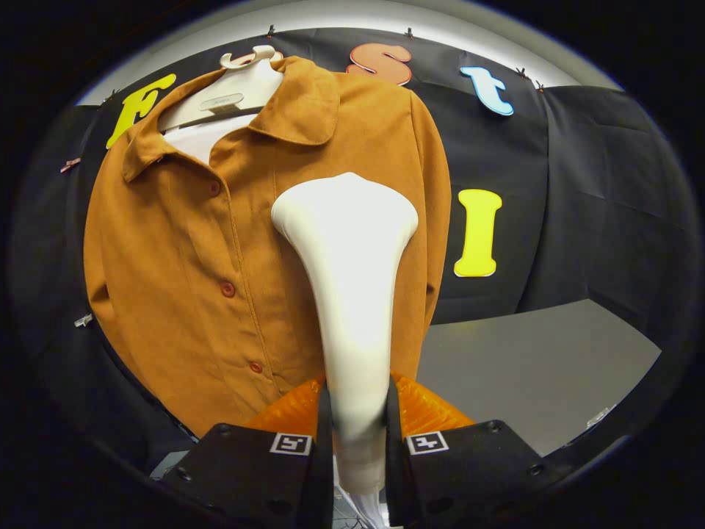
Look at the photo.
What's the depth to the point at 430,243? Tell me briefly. Close to 20 cm.
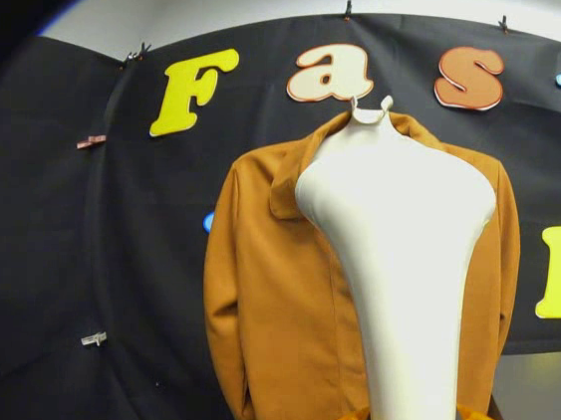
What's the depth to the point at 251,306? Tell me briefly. Close to 42 cm.
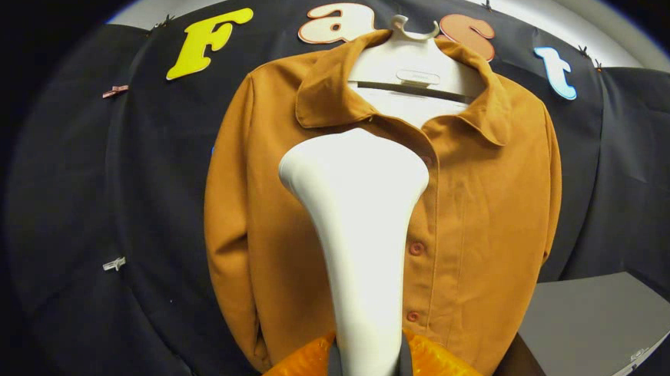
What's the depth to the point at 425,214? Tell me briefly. Close to 24 cm.
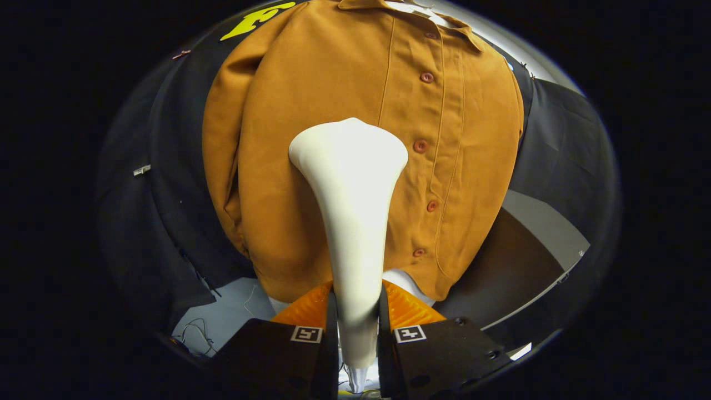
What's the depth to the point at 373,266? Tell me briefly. Close to 11 cm.
